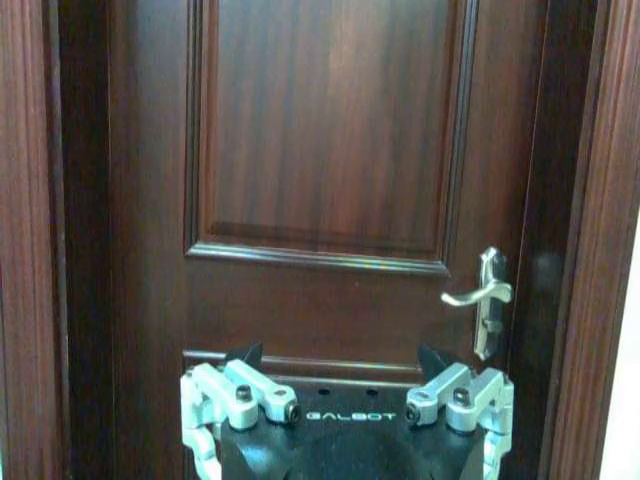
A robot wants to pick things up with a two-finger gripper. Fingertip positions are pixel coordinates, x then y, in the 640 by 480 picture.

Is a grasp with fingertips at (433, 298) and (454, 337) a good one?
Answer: No

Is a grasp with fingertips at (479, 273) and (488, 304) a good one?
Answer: Yes

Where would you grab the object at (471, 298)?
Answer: [[459, 272], [480, 309]]

